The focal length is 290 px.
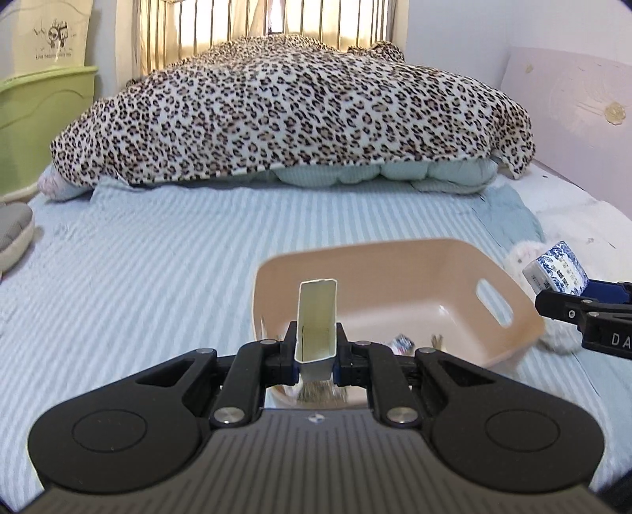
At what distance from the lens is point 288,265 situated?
0.348m

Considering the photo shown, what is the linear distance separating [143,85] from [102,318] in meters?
0.739

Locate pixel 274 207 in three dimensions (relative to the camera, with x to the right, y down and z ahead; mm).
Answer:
(-102, -120, 688)

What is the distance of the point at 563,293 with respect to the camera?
0.486 feet

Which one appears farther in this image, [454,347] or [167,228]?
[167,228]

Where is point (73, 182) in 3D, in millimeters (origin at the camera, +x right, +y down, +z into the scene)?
(-759, -235, 660)

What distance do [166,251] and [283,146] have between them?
1.281 ft

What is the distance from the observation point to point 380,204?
2.394 feet

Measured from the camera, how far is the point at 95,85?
3.315ft

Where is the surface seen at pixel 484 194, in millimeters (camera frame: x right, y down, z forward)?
(529, -203, 813)

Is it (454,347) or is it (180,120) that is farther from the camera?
(180,120)

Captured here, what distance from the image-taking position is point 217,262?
0.503 m

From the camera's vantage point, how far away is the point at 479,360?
13.61 inches

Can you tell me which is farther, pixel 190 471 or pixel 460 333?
pixel 460 333

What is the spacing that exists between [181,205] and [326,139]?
15.69 inches

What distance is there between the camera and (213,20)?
139.9cm

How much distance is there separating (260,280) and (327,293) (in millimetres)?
210

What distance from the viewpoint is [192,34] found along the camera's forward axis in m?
1.440

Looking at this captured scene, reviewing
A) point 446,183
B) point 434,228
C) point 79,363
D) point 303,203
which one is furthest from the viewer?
point 446,183

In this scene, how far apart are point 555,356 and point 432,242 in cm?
28.6

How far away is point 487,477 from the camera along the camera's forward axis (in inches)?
1.42

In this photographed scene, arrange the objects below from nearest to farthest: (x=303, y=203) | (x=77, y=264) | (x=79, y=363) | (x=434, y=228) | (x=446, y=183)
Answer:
(x=79, y=363), (x=77, y=264), (x=434, y=228), (x=303, y=203), (x=446, y=183)

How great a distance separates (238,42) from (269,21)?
46.1 centimetres
